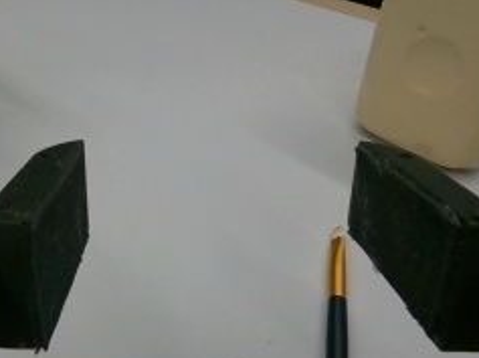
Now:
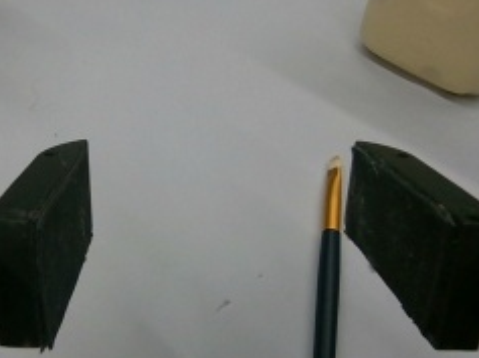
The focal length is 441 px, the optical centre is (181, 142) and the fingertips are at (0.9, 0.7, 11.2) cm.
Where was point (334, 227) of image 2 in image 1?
[340, 294]
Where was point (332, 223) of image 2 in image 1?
[338, 290]
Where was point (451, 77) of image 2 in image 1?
[443, 153]
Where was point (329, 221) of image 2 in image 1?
[335, 287]
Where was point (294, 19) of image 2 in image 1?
[293, 101]
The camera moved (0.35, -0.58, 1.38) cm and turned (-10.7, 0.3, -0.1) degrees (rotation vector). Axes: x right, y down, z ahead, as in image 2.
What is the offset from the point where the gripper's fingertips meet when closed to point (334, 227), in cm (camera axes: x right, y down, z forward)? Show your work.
Same point in image 1: (340, 294)
Lens distortion: small
With the camera's turn undone = (340, 294) rotated by (10.7, -0.3, 0.1) degrees = (330, 207)
Parallax in y = 207 - 227 = -20 px
Pixels from centre = 207 - 142 = 65 px
Depth = (focal length * move down - pixels from centre * move ahead) / parallax = (441 * (-0.58) - 65 * 1.38) / (-20) = (-255.78 - 89.7) / (-20) = -345.48 / (-20) = 17.3 cm
Right of the camera = (x - centre x) * depth / focal length = (334 - 181) * 17.3 / 441 = 6.0 cm
Down from the camera = (y - centre y) * depth / focal length = (227 - 142) * 17.3 / 441 = 3.3 cm
Offset = (right, down, depth) - fingertips = (6.0, 3.3, 17.3) - (0.9, 0.7, 11.2) = (5.1, 2.6, 6.1) cm
Is that point where the fingertips would close? no
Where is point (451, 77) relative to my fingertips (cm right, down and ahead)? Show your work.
Same point in image 1: (443, 153)
Lens distortion: small
With the camera's turn undone = (443, 153) rotated by (10.7, -0.3, 0.1) degrees = (443, 71)
Parallax in x = 443 - 451 = -8 px, too small to triangulate
Depth by eye ≈ 23.3 cm
Right of the camera = (x - centre x) * depth / focal length = (451 - 181) * 23.3 / 441 = 14.3 cm
Down from the camera = (y - centre y) * depth / focal length = (77 - 142) * 23.3 / 441 = -3.4 cm
Offset = (right, down, depth) - fingertips = (14.3, -3.4, 23.3) - (0.9, 0.7, 11.2) = (13.4, -4.1, 12.1) cm
Is that point where the fingertips would close? no
